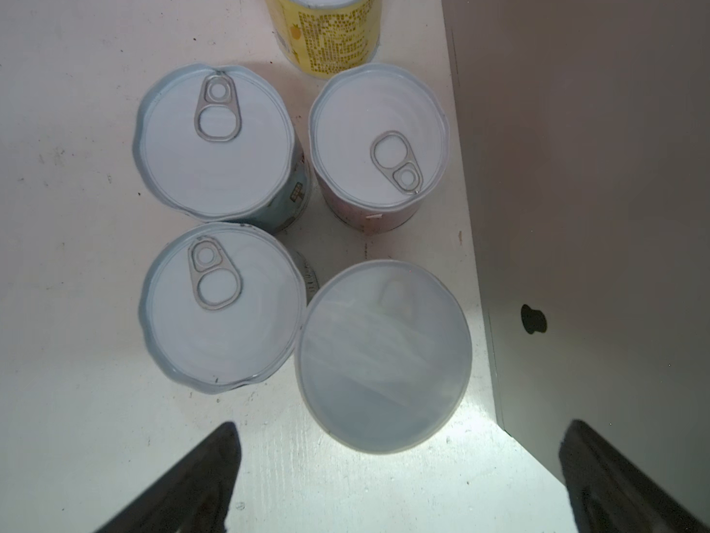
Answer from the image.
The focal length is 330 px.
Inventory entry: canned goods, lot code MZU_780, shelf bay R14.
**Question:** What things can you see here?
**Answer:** Five cans, a pale surface, a grey panel with a dark mark, and two dark gripper fingers.

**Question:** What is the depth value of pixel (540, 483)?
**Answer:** 21.5cm

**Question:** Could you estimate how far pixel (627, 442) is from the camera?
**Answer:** 10.6cm

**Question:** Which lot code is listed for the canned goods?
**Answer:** MZU_780

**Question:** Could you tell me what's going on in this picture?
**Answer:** A gripper is held above a group of cans standing on a pale surface, next to a grey panel on the right.

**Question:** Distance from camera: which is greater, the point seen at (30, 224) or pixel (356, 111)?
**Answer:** The point seen at (30, 224)

